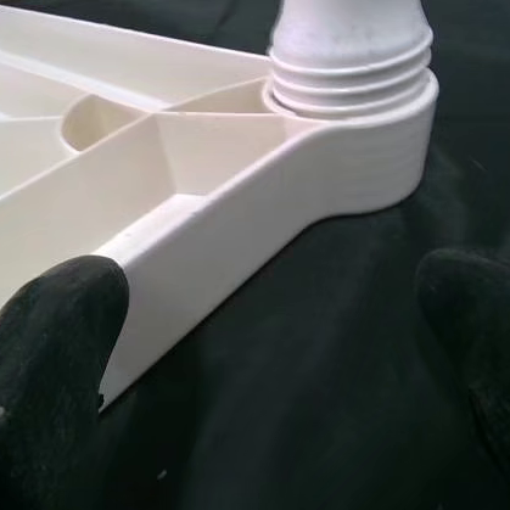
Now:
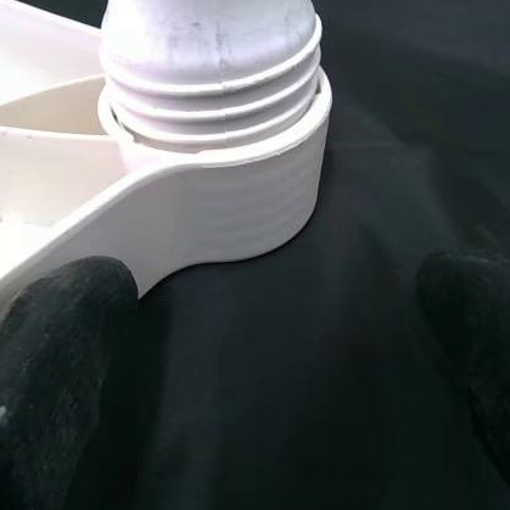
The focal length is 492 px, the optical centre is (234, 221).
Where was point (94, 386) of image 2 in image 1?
on the gripper
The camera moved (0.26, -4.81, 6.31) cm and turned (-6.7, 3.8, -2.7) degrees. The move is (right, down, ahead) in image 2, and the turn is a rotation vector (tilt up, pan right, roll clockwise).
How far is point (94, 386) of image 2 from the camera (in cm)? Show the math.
Match in image 1: it moves with the camera, so can't triangulate
Depth by eye ≈ 7.8 cm
